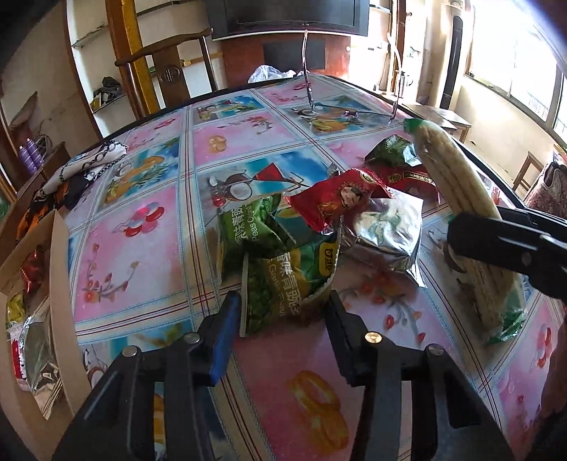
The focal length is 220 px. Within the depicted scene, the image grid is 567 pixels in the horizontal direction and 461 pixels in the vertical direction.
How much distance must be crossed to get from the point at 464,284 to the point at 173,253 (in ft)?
0.74

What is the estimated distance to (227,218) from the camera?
0.13 meters

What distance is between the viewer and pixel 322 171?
20.2 centimetres

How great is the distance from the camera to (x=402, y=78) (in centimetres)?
140.6

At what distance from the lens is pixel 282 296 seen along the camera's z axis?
0.10 meters

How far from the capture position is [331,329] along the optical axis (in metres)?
0.10

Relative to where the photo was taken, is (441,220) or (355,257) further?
(441,220)

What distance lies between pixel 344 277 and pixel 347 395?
0.07 metres

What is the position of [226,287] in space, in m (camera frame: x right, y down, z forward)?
(-0.035, 0.031, 0.134)

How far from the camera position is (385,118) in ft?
0.87

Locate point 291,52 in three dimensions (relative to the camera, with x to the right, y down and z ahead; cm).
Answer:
(6.5, -133.9, 114.3)

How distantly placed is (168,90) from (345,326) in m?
1.07

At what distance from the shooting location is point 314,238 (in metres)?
0.12

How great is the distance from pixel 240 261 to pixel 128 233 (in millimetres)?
129

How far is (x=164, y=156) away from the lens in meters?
0.25

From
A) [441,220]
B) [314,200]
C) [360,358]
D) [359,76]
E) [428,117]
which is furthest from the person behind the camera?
[359,76]

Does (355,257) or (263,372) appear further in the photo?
(355,257)

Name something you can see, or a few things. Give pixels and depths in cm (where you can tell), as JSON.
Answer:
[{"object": "silver foil packet", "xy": [386, 231], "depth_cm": 12.7}, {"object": "patterned cloth", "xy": [89, 167]}, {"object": "red packet", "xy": [337, 202], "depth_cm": 12.4}, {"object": "cardboard box", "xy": [60, 284]}, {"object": "green pea packet", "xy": [284, 284], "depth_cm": 10.7}]
